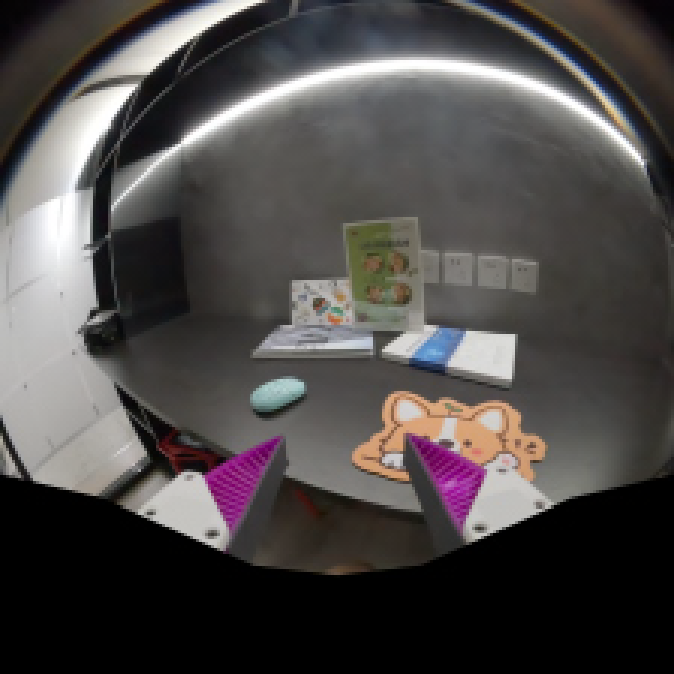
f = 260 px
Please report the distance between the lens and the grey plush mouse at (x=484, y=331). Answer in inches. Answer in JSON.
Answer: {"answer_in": null}
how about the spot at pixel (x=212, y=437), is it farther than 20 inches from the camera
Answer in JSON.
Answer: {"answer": false}
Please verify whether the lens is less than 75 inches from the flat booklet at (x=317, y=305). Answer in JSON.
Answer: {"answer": true}
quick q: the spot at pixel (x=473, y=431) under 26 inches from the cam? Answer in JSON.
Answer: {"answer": true}
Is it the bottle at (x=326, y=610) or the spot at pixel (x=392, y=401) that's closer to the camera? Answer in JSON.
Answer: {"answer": null}
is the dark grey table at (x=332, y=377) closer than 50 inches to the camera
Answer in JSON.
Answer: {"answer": true}
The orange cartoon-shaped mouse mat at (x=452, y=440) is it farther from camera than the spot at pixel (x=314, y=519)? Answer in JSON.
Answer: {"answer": false}
